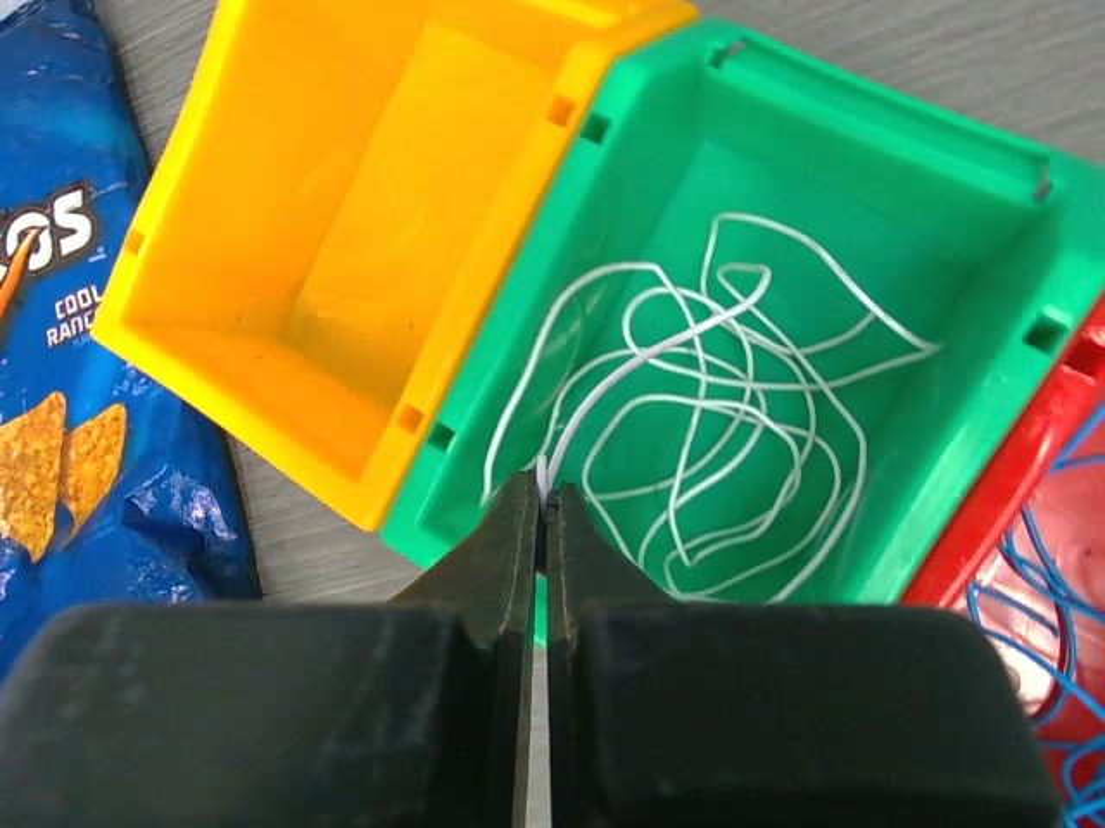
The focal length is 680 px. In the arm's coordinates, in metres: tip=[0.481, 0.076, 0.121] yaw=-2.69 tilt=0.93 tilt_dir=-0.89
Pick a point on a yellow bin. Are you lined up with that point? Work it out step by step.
Yellow bin: at (363, 156)
Spot straight below the gripper: (625, 469)
Offset right in the picture ≈ -0.104 m
Offset up in the picture ≈ 0.120 m
Picture right, in the arm's axes = (cos(yaw), sin(yaw)) = (cos(-2.69), sin(-2.69)) = (-0.900, -0.436)
Picture up, in the arm's axes = (-sin(yaw), cos(yaw)) = (0.436, -0.900)
Move = offset right × picture right + offset up × picture up = -0.104 × (-0.900, -0.436) + 0.120 × (0.436, -0.900) = (0.146, -0.063) m
New position = tip + move = (0.481, 0.076) + (0.146, -0.063) = (0.627, 0.013) m
Distance to move = √(0.146² + (-0.063)²) = 0.159 m
Lined up (within 0.02 m)? 0.159 ≥ 0.02, so no
